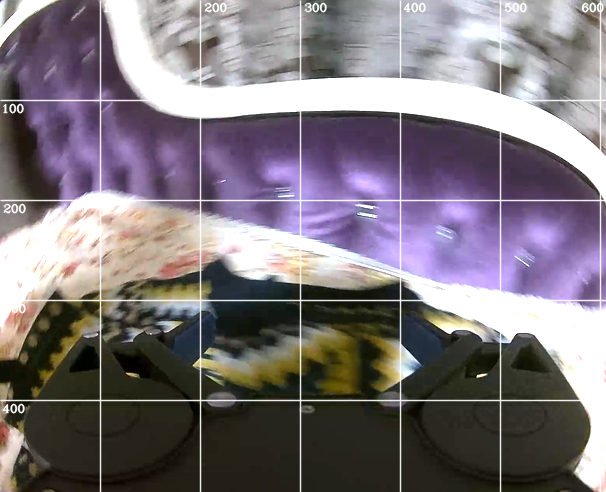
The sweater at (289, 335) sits 20.4 centimetres from the camera.
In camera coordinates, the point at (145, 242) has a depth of 30.0 centimetres.
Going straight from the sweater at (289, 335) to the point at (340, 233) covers 12.1 centimetres.
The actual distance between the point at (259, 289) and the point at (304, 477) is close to 21.1 centimetres.
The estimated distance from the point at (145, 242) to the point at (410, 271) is 29.0 centimetres.
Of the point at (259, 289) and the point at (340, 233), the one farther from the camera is the point at (340, 233).
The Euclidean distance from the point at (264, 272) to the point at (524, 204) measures 25.0 centimetres.
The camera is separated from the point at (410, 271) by 26.5 centimetres.
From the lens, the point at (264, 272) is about 26.2 centimetres away.
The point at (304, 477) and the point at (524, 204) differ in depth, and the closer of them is the point at (304, 477).
